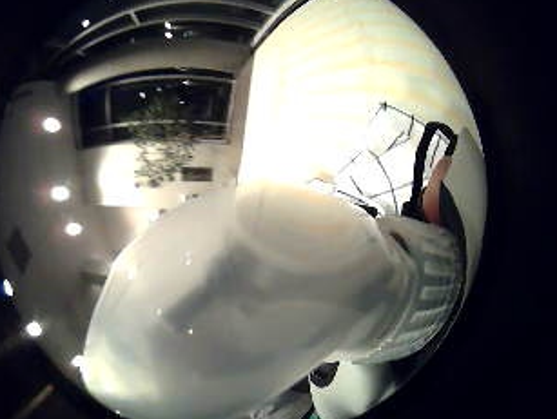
How far off is the surface at [336, 87] from whoever took this picture in cm? Roughly is fine.
25 cm
How far off is the surface at [351, 95] from whoever took this picture in cm? Roughly is fine.
22 cm
How far off is the surface at [151, 204] from whoever took this picture in cm? Roughly is fine.
217 cm
